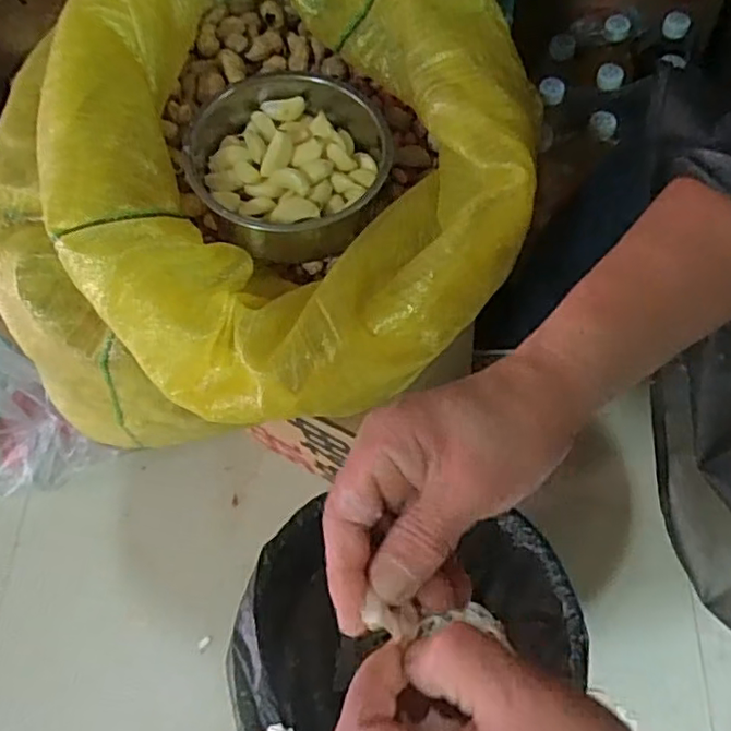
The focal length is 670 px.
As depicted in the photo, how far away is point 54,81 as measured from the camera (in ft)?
1.368

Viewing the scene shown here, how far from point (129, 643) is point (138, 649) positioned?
1.3cm

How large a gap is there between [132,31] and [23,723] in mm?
713

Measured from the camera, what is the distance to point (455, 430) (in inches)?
10.99

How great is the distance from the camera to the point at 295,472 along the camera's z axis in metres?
0.829

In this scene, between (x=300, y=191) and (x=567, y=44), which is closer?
(x=300, y=191)

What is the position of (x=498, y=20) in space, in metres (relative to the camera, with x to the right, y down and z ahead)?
(0.093, -0.242, 0.457)

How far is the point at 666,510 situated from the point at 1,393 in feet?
2.309

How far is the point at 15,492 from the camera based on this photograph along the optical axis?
2.803ft

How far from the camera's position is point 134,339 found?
380mm

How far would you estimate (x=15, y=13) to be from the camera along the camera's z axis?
0.693 m

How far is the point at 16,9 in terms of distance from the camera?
691mm

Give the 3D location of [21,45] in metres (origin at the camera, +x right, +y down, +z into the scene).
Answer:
(-0.364, -0.340, 0.714)

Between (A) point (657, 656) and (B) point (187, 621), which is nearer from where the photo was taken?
(A) point (657, 656)

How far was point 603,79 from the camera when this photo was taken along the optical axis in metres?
0.738

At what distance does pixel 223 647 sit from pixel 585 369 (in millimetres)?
642

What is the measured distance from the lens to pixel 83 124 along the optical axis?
0.398 metres

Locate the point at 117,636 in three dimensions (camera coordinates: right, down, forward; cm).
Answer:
(-28.2, 30.8, 79.8)

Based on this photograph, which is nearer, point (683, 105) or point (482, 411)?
point (482, 411)

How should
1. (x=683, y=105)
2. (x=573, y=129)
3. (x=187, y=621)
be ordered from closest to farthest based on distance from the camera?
(x=683, y=105), (x=573, y=129), (x=187, y=621)

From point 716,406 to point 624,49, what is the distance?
528mm

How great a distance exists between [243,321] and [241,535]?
0.516 meters

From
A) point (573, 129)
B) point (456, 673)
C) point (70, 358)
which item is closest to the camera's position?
point (456, 673)
